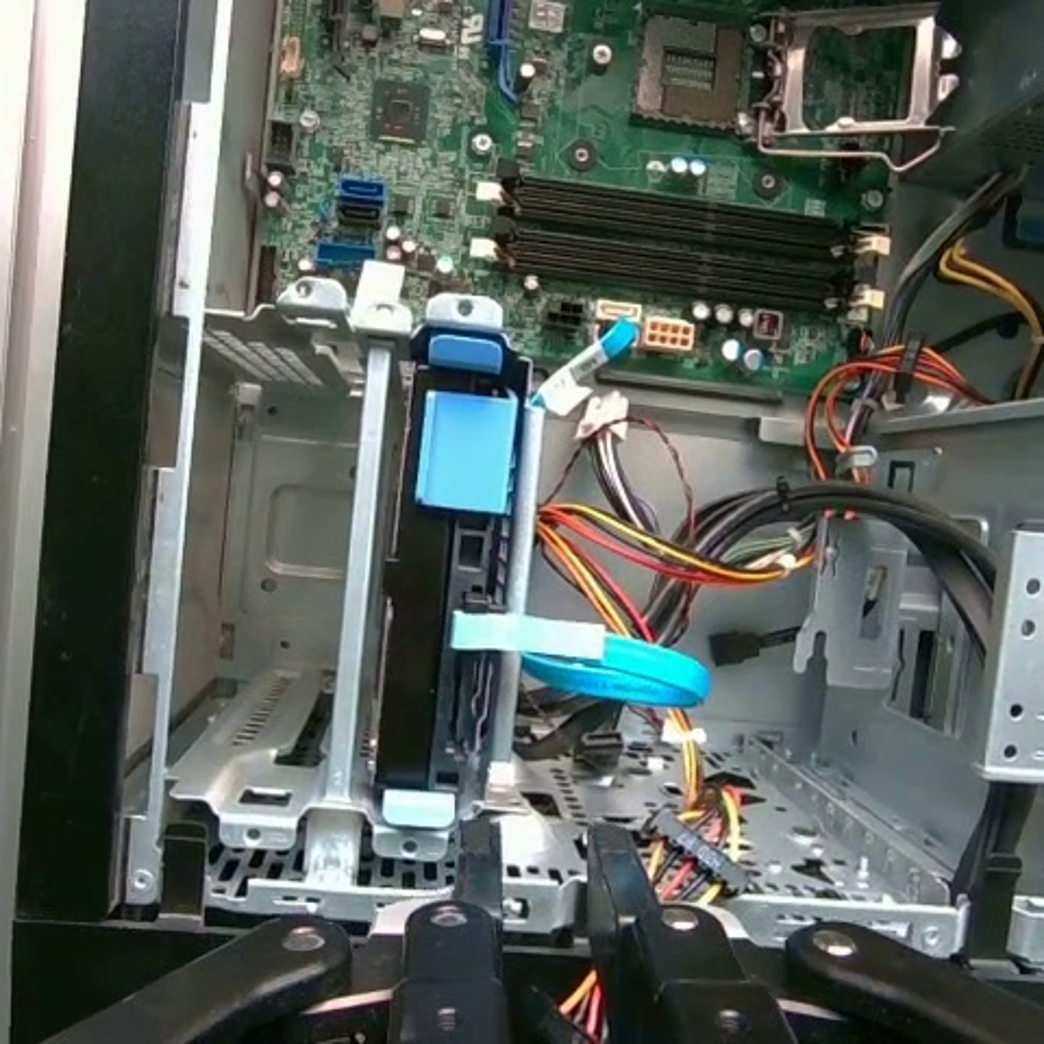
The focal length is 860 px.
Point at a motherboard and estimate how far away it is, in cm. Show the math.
Location: (555, 157)
Opposite edges: (263, 169), (884, 203)
Size in the image = √((884 - 263)² + (203 - 169)²) = 622 px
Real size ≈ 24.3 cm
Depth = focal length · real size / size in the image = 860 · 24.3 / 622 = 33.6 cm
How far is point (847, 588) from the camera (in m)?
0.308
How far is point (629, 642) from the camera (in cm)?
19.2
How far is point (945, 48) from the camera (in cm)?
31.6
